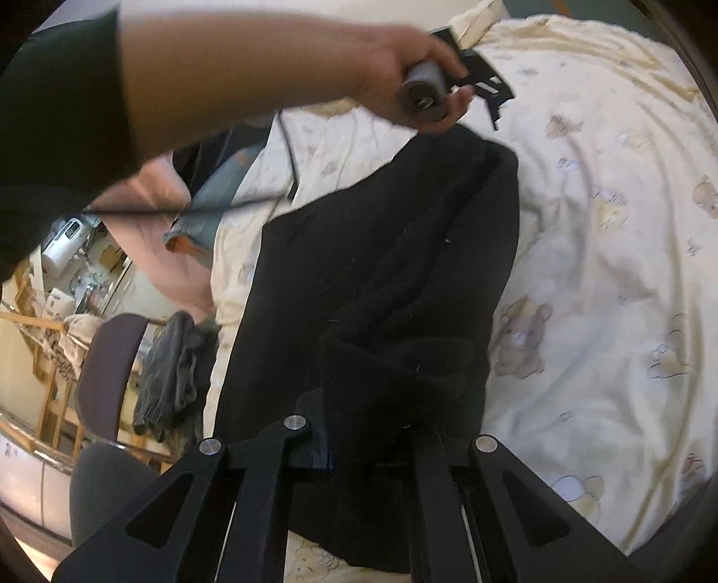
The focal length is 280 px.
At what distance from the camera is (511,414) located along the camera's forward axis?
0.161 metres

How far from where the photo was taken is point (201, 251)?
58.5 centimetres

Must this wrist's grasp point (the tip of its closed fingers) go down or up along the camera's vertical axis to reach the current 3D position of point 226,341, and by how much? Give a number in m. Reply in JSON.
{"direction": "down", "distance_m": 0.043}

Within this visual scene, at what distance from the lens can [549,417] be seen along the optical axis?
0.139 m

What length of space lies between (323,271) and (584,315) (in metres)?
0.291

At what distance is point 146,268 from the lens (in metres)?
0.763

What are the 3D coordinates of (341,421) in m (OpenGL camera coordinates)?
(-0.002, -0.039, -0.082)

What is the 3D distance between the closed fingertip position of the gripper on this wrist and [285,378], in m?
0.210

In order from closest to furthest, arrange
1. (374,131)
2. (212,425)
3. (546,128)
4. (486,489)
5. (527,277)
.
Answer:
(486,489) → (527,277) → (546,128) → (212,425) → (374,131)

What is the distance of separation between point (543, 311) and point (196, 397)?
53.2 centimetres

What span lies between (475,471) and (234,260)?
586 mm

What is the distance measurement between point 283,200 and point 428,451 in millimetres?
654

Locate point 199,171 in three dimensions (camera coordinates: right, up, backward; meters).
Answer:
(-0.539, 0.458, -0.817)

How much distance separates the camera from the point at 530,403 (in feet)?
0.509

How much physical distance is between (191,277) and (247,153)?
0.483 metres

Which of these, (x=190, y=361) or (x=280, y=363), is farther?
(x=190, y=361)

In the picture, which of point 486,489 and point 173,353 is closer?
point 486,489

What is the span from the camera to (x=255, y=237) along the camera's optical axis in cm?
57.3

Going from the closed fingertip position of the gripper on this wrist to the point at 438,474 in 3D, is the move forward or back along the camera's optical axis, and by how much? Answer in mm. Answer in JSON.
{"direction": "back", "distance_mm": 71}

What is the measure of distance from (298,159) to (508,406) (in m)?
0.810

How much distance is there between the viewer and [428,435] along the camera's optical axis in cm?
7.7

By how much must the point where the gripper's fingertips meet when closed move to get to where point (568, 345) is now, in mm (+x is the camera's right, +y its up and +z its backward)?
(160, 2, -24)

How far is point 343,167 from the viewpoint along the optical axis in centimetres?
56.0

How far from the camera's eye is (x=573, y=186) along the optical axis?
194 millimetres

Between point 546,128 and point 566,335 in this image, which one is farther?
point 546,128

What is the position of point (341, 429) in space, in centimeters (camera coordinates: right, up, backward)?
(-0.2, -4.1, -8.0)

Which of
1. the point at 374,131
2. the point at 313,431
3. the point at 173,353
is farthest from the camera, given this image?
the point at 374,131
